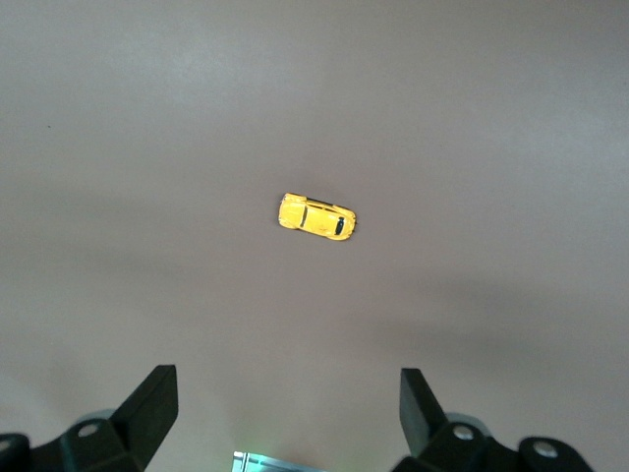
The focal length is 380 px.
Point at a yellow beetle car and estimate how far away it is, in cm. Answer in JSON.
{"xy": [332, 221], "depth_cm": 52.3}
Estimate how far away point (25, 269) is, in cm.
60.6
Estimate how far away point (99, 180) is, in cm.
56.5
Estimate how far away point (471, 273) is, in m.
0.550
